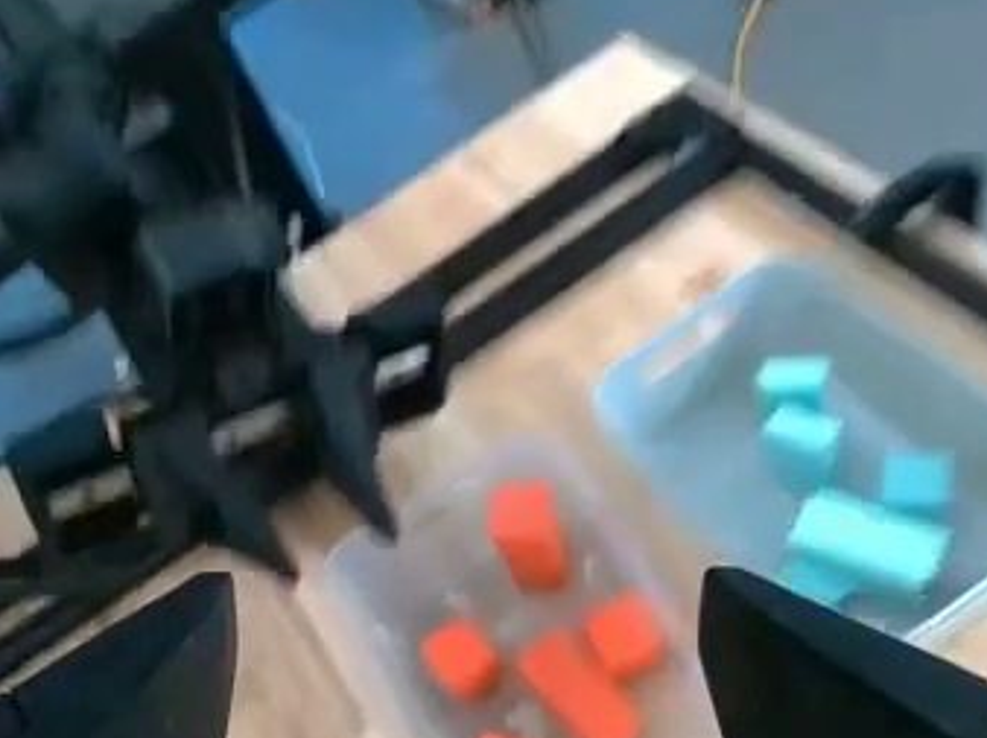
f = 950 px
If x-coordinates increased from the right edge toward the left edge, would the cyan block at x=859, y=541 have a higher x-coordinate than the red-orange rectangular block at x=562, y=675?
[1] yes
[2] no
[2]
In a Cartesian frame with y pointing up over the image, would subtracting the y of the cyan block at x=859, y=541 from the y of the red-orange rectangular block at x=562, y=675 give a positive or negative number?
[1] positive
[2] negative
[2]
In the picture, is moving to the green block at x=795, y=374 from the centre a move towards or away from the left edge?
[1] away from
[2] towards
[1]
Would a block dropped immediately to the image-right of the cyan block at x=859, y=541 crowd the space between the cyan block at x=859, y=541 and the red-orange rectangular block at x=562, y=675?
[1] no
[2] yes
[1]
If a waterline drawn on the image rose steadily from its bottom edge, which of the red-orange rectangular block at x=562, y=675 or the cyan block at x=859, y=541 would it reach first?
[1] the cyan block
[2] the red-orange rectangular block
[2]
To centre the green block at x=795, y=374 by extending the frame, which side should I extend, right or left?
[1] right
[2] left
[1]
